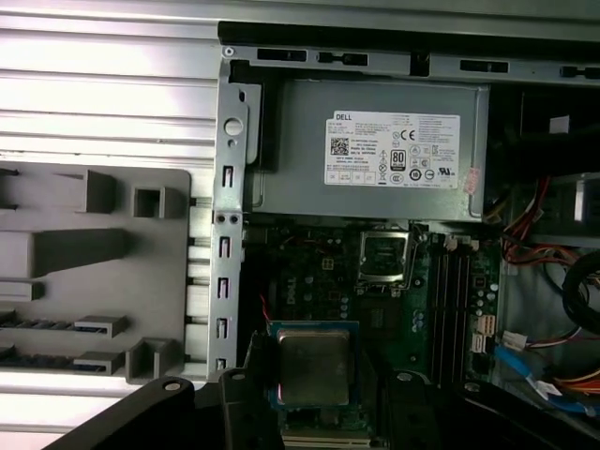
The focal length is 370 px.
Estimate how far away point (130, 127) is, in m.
0.37
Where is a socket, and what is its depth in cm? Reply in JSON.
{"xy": [384, 258], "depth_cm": 36.1}
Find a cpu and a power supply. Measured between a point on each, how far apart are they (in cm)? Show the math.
Cpu: at (311, 364), depth ≈ 15.3 cm
Power supply: at (375, 151), depth ≈ 21.6 cm
Offset across the image ≈ 10.9 cm
Depth offset = 21.6 − 15.3 = 6.3 cm
Straight-line distance = √(offset across the image² + depth offset²) = √(10.9² + 6.3²) = 12.6 cm
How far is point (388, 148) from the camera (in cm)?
21.6
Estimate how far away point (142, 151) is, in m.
0.37
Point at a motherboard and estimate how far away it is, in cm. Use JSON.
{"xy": [319, 282], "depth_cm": 36.0}
